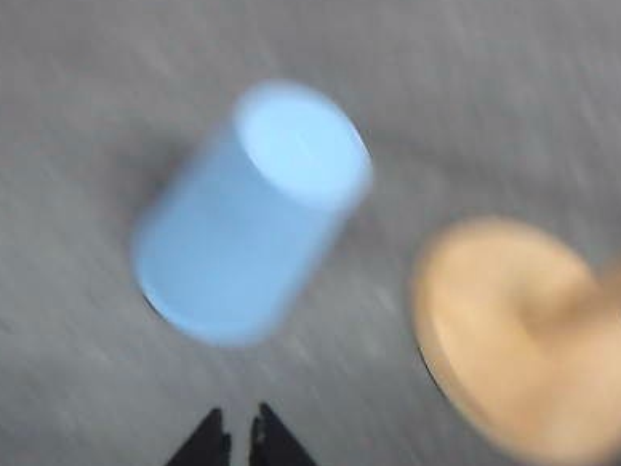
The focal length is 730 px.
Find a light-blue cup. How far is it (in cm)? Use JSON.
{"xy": [245, 221], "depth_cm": 30.0}
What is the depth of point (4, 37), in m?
0.409
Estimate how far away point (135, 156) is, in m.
0.401
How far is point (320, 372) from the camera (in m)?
0.374
